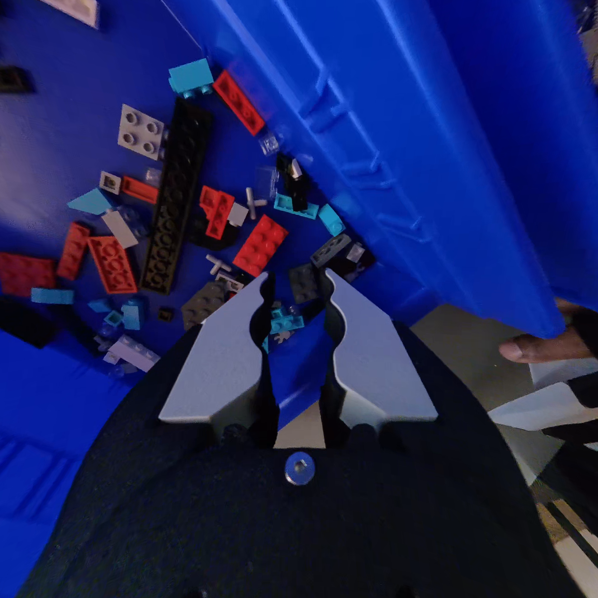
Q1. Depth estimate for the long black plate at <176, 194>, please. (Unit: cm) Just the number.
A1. 13

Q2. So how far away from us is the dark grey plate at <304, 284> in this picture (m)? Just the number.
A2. 0.16

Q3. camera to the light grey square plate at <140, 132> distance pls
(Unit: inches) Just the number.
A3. 4

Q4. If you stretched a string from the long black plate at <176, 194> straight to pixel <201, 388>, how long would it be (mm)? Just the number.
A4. 101

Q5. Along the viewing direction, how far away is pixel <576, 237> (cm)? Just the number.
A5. 7

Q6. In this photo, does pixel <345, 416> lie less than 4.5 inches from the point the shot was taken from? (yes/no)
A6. Yes.

